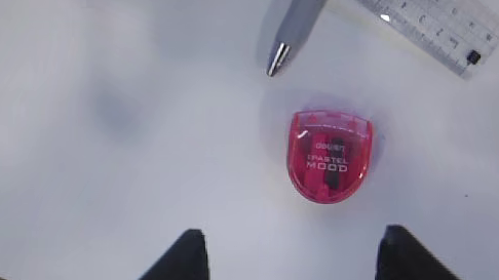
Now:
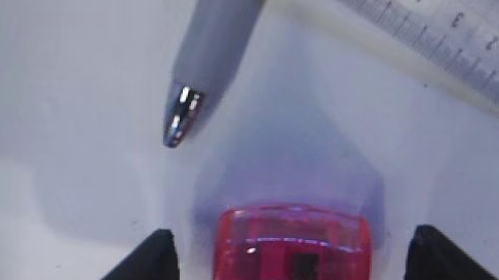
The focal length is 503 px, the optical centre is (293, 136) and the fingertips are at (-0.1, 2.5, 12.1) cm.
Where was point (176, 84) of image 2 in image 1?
[277, 42]
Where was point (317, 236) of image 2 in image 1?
[344, 126]
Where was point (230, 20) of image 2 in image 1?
[308, 10]
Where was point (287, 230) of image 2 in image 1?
[328, 122]
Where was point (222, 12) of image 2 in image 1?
[304, 6]
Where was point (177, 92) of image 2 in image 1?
[277, 46]
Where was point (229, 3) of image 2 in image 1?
[308, 1]
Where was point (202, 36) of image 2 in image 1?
[293, 17]
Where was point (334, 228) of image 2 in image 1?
[353, 123]
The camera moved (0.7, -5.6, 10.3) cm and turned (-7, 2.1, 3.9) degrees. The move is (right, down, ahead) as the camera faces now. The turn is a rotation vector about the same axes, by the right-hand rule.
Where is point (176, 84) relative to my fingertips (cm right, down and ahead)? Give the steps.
Match in image 1: (277, 42)
Lens distortion: small
With the camera's turn undone = (277, 42) rotated by (7, -2.1, -3.9) degrees = (249, -22)
Parallax in y = -22 - 84 = -106 px
Pixels from centre = -22 - 136 = -158 px
Depth = (focal length · move down - pixels from centre · move ahead) / parallax = (503 · (-5.6) - (-158) · 10.3) / (-106) = (-2816.8 - (-1627.4)) / (-106) = -1189.4 / (-106) = 11.2 cm
Right of the camera = (x - centre x) · depth / focal length = (176 - 293) · 11.2 / 503 = -2.6 cm
Down from the camera = (y - centre y) · depth / focal length = (84 - 136) · 11.2 / 503 = -1.2 cm
Offset = (right, down, depth) - fingertips = (-2.6, -1.2, 11.2) - (-0.1, 2.5, 12.1) = (-2.5, -3.7, -0.9) cm
Between the fingers? no
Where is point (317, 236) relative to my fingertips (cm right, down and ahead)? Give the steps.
Match in image 1: (344, 126)
Lens distortion: small
With the camera's turn undone = (344, 126) rotated by (7, -2.1, -3.9) degrees = (323, 61)
Parallax in y = 61 - 236 = -175 px
Pixels from centre = 61 - 136 = -75 px
Depth = (focal length · move down - pixels from centre · move ahead) / parallax = (503 · (-5.6) - (-75) · 10.3) / (-175) = (-2816.8 - (-772.5)) / (-175) = -2044.3 / (-175) = 11.7 cm
Right of the camera = (x - centre x) · depth / focal length = (317 - 293) · 11.7 / 503 = 0.6 cm
Down from the camera = (y - centre y) · depth / focal length = (236 - 136) · 11.7 / 503 = 2.3 cm
Offset = (right, down, depth) - fingertips = (0.6, 2.3, 11.7) - (-0.1, 2.5, 12.1) = (0.7, -0.2, -0.4) cm
Between the fingers? yes
